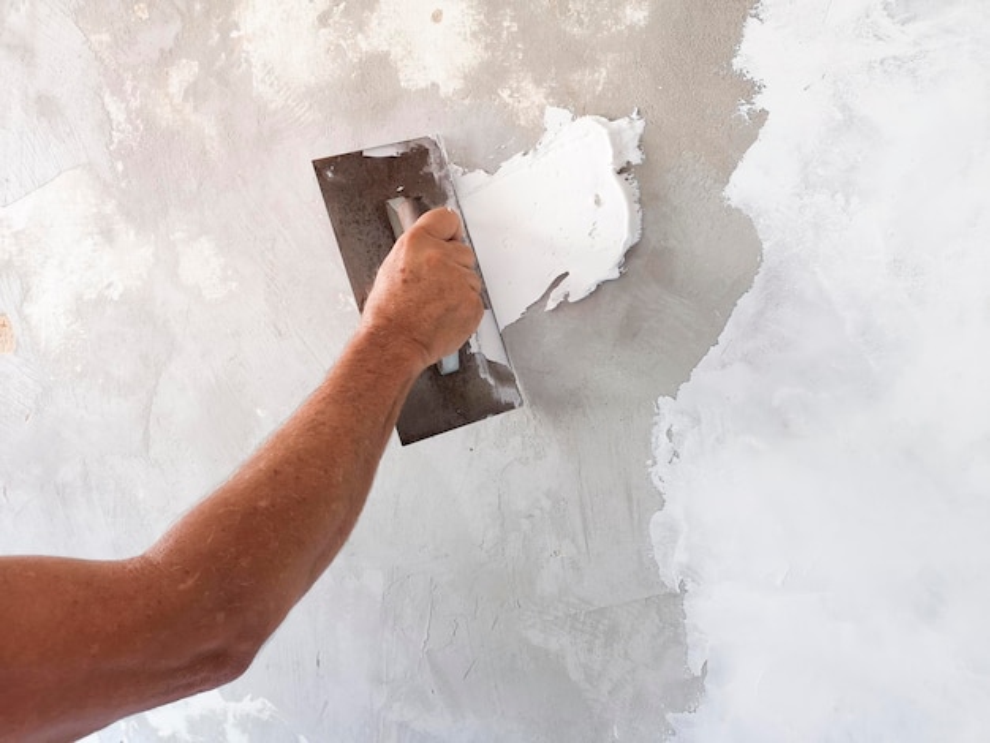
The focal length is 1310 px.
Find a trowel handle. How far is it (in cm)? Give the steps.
Pixel: (400, 225)
Endpoints: (399, 196), (451, 373)
Size in the image = sqrt((451 - 399)^2 + (373 - 196)^2) = 184 px
Physical size: about 16.9 cm
Depth = focal length * physical size / size in the image = 1310 * 16.9 / 184 = 120.3 cm
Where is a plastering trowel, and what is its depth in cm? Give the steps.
Pixel: (367, 242)
Endpoints: (364, 150), (472, 422)
Size in the image = sqrt((472 - 364)^2 + (422 - 150)^2) = 293 px
Physical size: about 26.9 cm
Depth = focal length * physical size / size in the image = 1310 * 26.9 / 293 = 120.3 cm
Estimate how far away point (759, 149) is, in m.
1.137
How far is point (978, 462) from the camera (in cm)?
108.8
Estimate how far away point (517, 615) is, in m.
1.240
